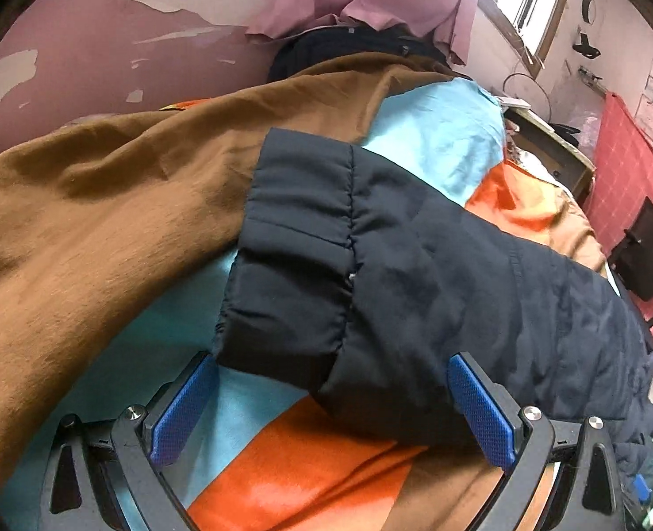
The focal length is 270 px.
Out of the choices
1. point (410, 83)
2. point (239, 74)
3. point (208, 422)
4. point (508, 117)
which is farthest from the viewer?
point (508, 117)

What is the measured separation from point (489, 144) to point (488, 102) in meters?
0.157

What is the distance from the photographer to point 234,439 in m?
0.099

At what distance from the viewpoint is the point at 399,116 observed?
0.295 metres

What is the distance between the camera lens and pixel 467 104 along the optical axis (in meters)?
0.332

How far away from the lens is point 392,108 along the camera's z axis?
294 millimetres

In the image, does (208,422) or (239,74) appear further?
(239,74)

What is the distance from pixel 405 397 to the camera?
94 mm

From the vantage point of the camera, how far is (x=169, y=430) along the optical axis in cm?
6.2

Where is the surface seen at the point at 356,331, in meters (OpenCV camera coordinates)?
(0.011, 0.023, 0.094)

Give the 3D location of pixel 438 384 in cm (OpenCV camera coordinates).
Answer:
(4.5, 4.8, 9.6)

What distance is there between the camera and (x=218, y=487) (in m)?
0.080

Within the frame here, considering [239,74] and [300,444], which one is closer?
[300,444]

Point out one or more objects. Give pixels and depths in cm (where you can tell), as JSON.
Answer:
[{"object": "bed", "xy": [160, 333]}, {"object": "cuff", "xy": [293, 261], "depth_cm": 9.1}]

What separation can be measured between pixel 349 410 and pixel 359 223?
0.247 ft

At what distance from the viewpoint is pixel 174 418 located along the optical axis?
66 millimetres

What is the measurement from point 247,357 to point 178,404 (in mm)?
30

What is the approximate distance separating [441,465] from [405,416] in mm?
75
